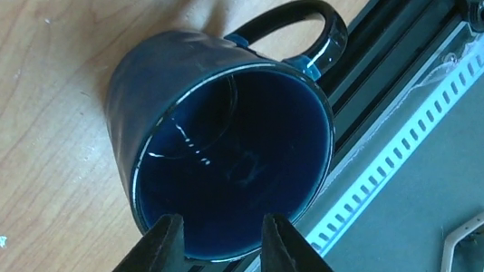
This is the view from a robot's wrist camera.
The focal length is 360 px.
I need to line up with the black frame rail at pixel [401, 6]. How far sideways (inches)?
Close to 5 inches right.
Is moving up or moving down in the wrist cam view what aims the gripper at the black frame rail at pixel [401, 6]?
Up, in its own frame.
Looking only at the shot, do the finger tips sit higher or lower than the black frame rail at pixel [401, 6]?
The finger tips are lower in the shot.
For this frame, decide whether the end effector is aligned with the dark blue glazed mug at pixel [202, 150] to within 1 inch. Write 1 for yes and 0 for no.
0
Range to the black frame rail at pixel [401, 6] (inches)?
Its depth is about 10 inches.
